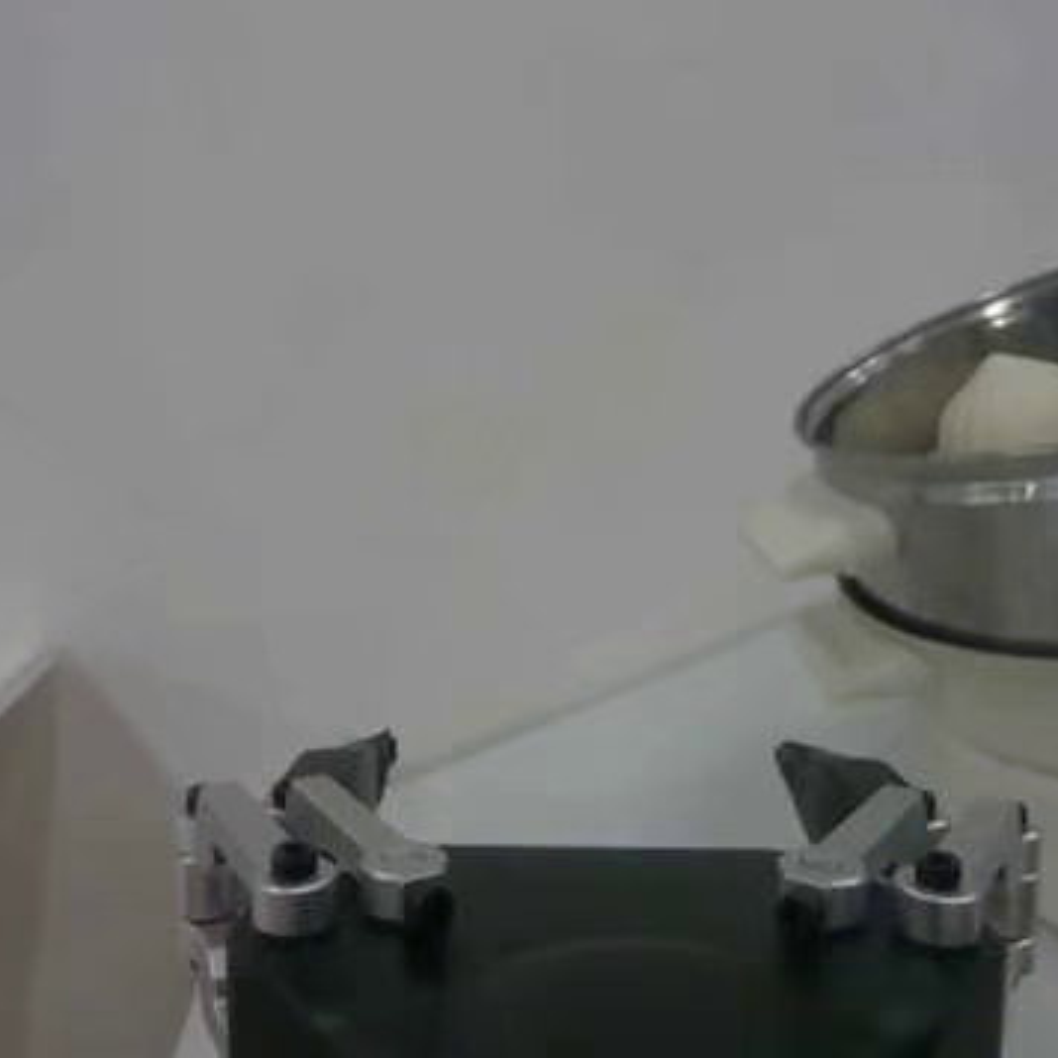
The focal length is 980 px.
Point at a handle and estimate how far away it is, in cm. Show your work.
Pixel: (815, 533)
Endpoints: (769, 566), (863, 504)
Apparent span = sqrt((863 - 769)**2 + (566 - 504)**2) = 113 px
Actual span ~ 4.5 cm
Distance from the camera = focal length * actual span / apparent span = 980 * 4.5 / 113 = 39.0 cm
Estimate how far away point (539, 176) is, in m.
0.663
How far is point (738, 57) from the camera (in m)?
0.655
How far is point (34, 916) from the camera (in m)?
0.764
